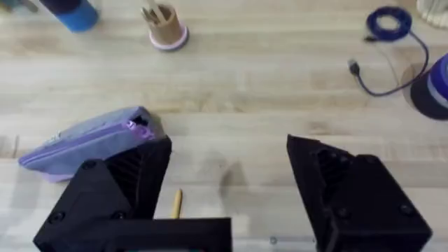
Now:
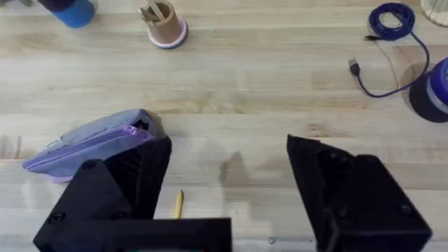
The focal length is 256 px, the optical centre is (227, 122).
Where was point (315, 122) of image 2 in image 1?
[316, 121]
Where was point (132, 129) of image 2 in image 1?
[131, 124]
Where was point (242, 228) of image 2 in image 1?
[242, 228]
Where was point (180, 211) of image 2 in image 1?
[178, 211]
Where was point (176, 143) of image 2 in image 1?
[176, 142]
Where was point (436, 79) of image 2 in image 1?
[437, 75]
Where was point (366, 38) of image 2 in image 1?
[364, 39]
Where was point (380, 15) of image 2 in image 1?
[377, 18]
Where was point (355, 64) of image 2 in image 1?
[355, 64]
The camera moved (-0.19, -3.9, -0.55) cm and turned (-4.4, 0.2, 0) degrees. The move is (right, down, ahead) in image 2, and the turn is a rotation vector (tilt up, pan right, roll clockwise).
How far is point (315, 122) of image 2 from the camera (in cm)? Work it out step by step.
In image 1: (316, 121)
Lens distortion: small
Without the rotation = (316, 121) rotated by (4.4, -0.2, 0) degrees = (315, 101)
Disparity in y = 101 - 122 = -21 px
Pixels from centre = 101 - 122 = -21 px
Depth = (focal length * move down - pixels from centre * move ahead) / disparity = (256 * (-3.9) - (-21) * (-0.55)) / (-21) = (-998.4 - 11.55) / (-21) = -1009.95 / (-21) = 48.1 cm
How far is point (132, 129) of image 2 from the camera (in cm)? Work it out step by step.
In image 1: (131, 124)
Lens distortion: small
Without the rotation = (131, 124) rotated by (4.4, -0.2, 0) degrees = (130, 104)
Disparity in y = 104 - 129 = -25 px
Pixels from centre = 104 - 122 = -18 px
Depth = (focal length * move down - pixels from centre * move ahead) / disparity = (256 * (-3.9) - (-18) * (-0.55)) / (-25) = (-998.4 - 9.9) / (-25) = -1008.3 / (-25) = 40.3 cm
